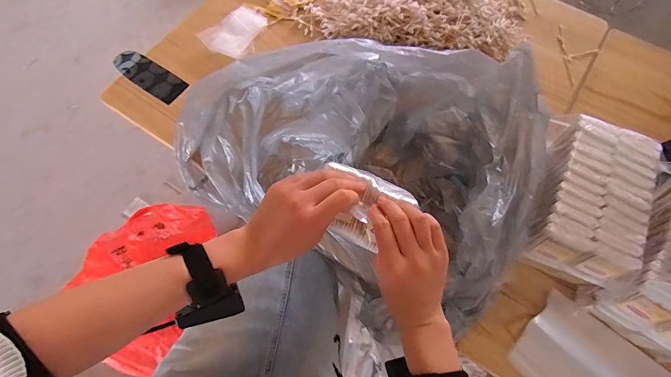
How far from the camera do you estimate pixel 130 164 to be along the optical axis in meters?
1.16

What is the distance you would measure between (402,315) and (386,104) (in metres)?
0.33

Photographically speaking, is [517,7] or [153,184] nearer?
[517,7]

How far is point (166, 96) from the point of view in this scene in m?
0.69

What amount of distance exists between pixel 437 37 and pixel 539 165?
313mm

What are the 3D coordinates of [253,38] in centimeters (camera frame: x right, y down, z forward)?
(-16.4, -29.9, 70.5)

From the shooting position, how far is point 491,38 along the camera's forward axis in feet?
2.27

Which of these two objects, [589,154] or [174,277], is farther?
[589,154]

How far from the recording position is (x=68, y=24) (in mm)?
1371

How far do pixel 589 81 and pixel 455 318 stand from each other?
22.31 inches

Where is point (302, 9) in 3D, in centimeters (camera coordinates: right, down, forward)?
(-7.1, -37.7, 74.8)

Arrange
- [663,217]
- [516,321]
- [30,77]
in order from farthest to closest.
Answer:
[30,77] > [516,321] > [663,217]

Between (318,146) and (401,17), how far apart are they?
0.31 m

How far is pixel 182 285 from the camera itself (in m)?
0.32

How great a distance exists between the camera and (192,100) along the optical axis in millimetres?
581

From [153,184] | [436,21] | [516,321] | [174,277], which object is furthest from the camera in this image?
[153,184]

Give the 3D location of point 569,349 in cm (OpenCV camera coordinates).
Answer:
(33.9, 23.4, 50.2)

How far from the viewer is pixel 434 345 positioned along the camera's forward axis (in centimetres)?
34.5

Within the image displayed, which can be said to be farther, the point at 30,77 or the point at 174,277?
the point at 30,77

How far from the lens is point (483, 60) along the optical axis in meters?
0.52

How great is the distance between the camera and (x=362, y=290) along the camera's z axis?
2.071 feet

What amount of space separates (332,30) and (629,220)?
22.68 inches

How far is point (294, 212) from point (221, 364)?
1.040 ft
